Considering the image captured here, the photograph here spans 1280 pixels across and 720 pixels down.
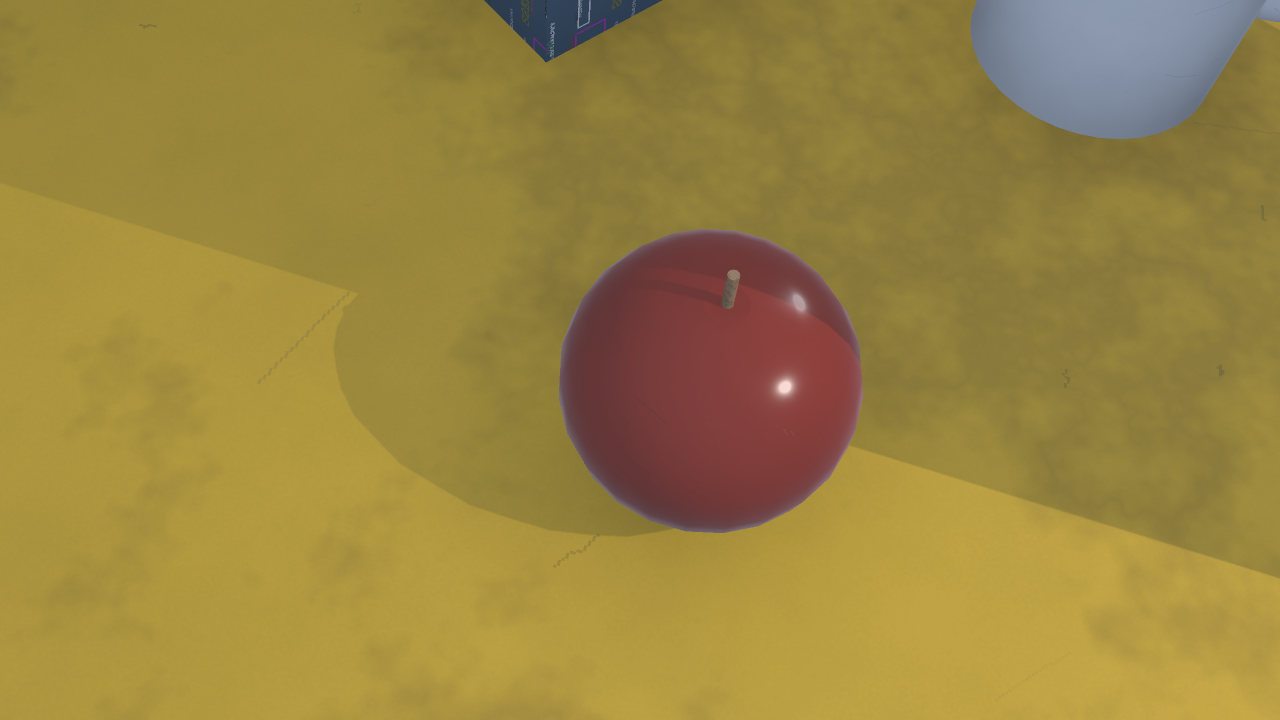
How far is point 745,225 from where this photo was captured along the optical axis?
1.164ft

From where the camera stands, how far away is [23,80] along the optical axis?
0.363 metres

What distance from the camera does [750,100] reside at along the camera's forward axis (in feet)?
1.239

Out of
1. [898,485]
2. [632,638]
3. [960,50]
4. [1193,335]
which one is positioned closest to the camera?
[632,638]

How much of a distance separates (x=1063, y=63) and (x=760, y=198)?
0.296 ft

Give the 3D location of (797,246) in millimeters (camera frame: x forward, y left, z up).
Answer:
(352, -41, 30)

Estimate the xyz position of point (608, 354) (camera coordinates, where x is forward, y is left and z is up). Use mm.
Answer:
(270, 6, 1)

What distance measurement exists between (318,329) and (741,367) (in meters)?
0.120

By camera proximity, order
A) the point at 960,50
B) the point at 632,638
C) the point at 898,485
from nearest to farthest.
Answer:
the point at 632,638 < the point at 898,485 < the point at 960,50

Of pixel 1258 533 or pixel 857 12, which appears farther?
pixel 857 12

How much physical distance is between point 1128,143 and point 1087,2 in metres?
0.052

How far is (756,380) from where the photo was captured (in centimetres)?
26.3

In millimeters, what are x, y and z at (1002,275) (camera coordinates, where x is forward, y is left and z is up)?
(352, -95, 22)

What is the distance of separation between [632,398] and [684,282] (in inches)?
1.03

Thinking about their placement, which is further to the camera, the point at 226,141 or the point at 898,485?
the point at 226,141

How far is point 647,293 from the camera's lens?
0.271 metres

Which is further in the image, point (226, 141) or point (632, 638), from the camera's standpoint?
point (226, 141)

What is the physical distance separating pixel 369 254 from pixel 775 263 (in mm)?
116

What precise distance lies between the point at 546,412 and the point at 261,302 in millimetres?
77

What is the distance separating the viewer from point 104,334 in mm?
324

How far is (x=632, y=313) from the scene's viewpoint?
0.887ft

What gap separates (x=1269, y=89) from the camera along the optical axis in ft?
1.292

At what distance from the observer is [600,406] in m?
0.271
